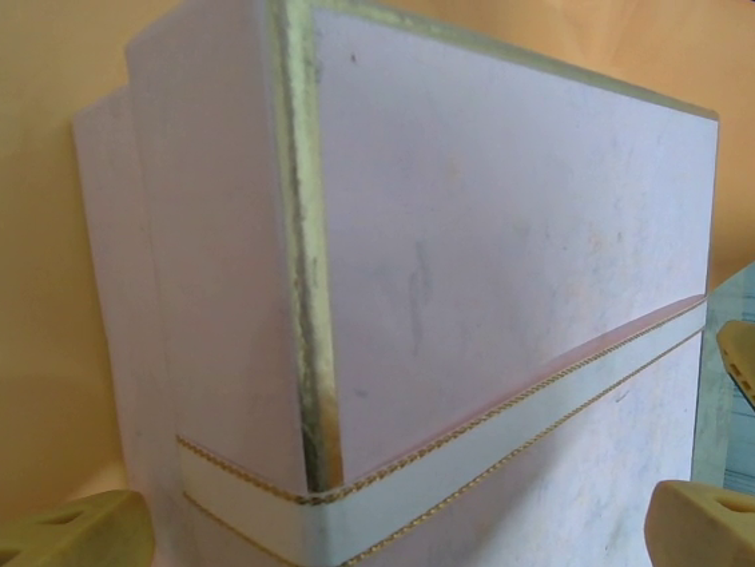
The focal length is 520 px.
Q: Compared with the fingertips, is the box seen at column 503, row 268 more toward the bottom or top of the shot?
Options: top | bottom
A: top
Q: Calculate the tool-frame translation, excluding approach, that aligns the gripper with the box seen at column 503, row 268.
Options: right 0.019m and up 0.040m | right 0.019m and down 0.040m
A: right 0.019m and up 0.040m
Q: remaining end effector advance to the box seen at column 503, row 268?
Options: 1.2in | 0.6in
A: 0.6in
